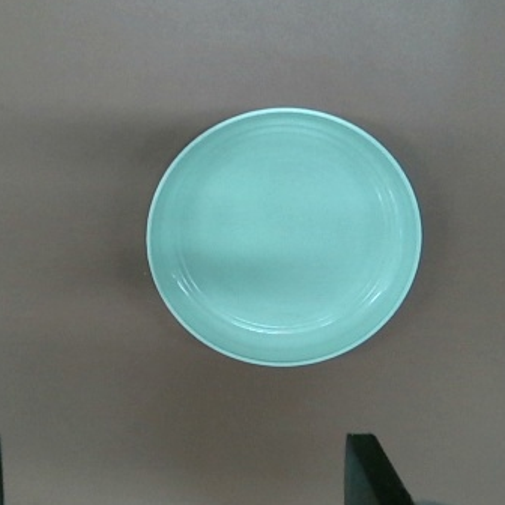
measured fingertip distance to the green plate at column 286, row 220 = 290 mm
